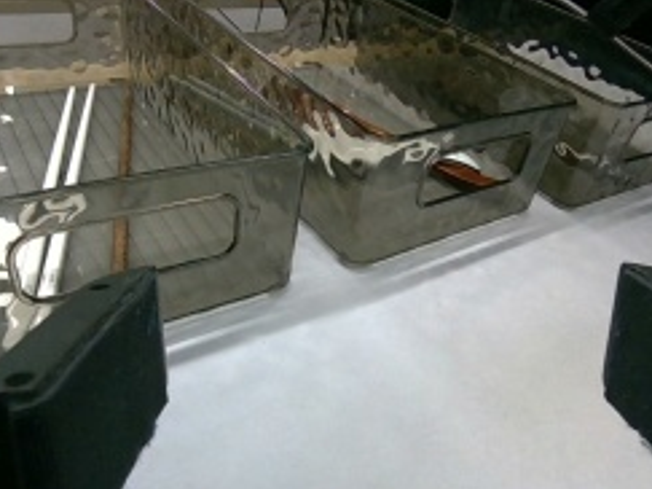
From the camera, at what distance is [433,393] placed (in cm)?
24.5

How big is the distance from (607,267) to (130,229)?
0.887 ft

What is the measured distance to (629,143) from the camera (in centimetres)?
37.7

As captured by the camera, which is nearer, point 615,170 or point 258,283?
point 258,283

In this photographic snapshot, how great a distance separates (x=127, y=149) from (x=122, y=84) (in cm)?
9.6

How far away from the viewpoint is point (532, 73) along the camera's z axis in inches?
14.08

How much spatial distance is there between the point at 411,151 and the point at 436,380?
0.342ft

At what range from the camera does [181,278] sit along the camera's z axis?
24.1 cm

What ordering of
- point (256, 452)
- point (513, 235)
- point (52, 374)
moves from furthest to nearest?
point (513, 235) → point (256, 452) → point (52, 374)

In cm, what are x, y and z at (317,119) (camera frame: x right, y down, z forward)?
(-0.4, -6.1, 28.7)

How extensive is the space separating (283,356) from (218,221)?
0.097m

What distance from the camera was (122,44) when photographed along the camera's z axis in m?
0.427

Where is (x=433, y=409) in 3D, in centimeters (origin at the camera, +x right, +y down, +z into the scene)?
(4.4, 6.8, 23.8)

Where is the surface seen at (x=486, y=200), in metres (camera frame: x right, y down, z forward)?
(0.093, -0.026, 0.336)

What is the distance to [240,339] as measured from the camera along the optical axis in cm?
25.4

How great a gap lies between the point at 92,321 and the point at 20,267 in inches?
8.28

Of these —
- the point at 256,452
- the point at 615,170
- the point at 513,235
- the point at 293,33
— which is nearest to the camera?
the point at 256,452

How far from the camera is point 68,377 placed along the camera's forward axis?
6.6 cm

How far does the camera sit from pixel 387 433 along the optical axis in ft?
0.738

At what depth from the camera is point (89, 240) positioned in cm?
28.6

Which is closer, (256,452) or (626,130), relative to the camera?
(256,452)

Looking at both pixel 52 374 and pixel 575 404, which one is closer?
pixel 52 374

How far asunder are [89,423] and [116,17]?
0.407 m
